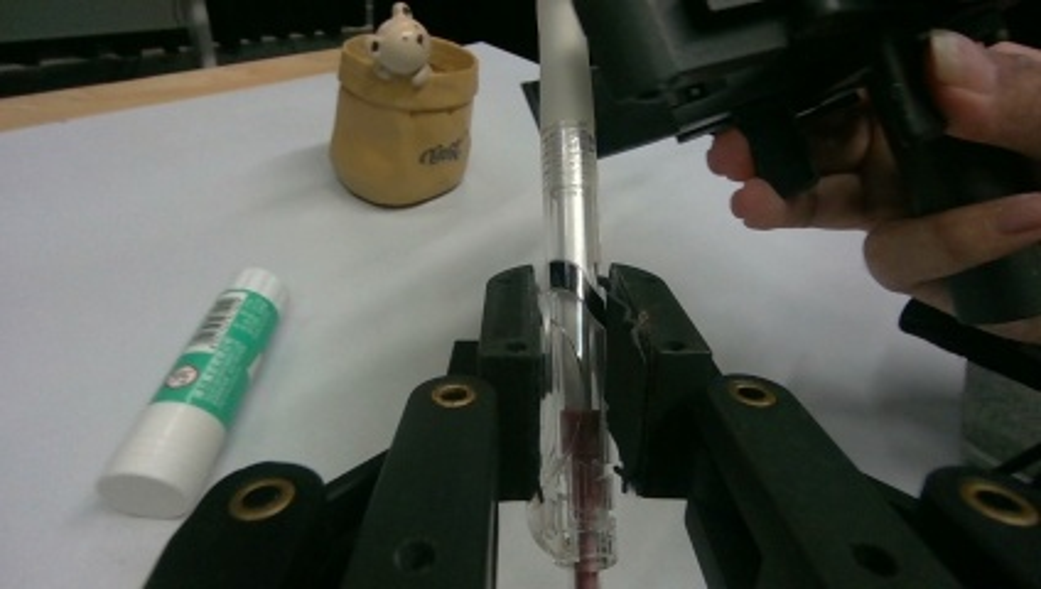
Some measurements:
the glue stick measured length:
9.4 cm
